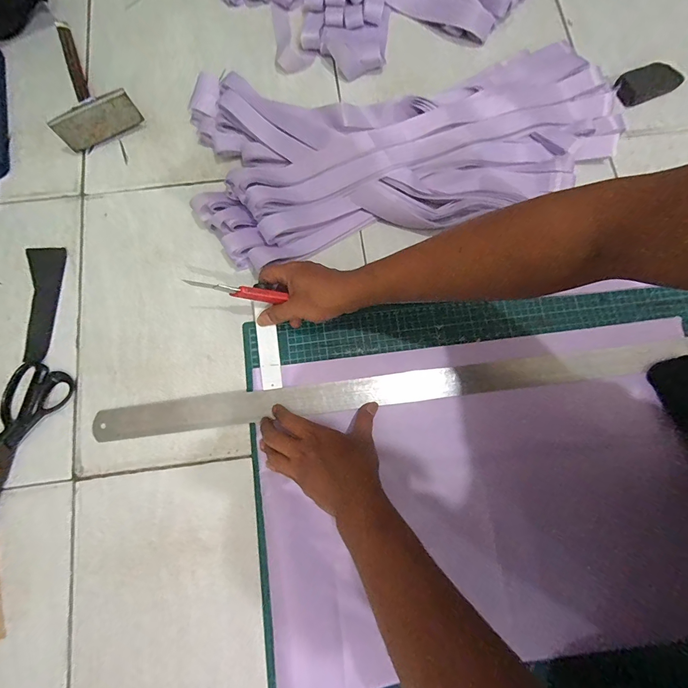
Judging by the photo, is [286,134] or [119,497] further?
[286,134]

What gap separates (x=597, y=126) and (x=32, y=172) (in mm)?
838

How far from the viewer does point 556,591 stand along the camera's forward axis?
393 millimetres

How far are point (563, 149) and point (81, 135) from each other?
2.311 feet

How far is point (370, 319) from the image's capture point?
0.472 m

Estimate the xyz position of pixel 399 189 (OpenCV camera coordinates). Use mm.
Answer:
(77, -216, 484)

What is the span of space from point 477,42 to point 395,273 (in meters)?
0.502

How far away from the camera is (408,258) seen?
0.335 meters

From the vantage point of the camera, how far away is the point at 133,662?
14.96 inches

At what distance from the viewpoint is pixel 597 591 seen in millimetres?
392

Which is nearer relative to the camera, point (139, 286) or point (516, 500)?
point (516, 500)

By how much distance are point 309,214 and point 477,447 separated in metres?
0.378

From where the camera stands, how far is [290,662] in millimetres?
364

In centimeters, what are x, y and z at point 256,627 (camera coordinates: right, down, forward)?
(-10.0, 32.5, 39.6)

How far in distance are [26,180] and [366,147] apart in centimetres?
50.2

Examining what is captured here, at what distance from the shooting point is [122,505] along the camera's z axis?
42.1 centimetres

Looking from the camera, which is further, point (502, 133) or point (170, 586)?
point (502, 133)

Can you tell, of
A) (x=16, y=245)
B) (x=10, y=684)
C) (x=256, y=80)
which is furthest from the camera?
(x=256, y=80)

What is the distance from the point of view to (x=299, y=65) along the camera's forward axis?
551 millimetres

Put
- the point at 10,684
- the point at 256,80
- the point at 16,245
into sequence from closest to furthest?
the point at 10,684 < the point at 16,245 < the point at 256,80

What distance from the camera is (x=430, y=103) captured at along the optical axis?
0.501 meters

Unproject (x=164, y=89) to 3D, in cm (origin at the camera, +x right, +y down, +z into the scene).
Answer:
(-28.7, -40.6, 55.1)

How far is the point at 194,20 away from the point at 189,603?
0.858 metres
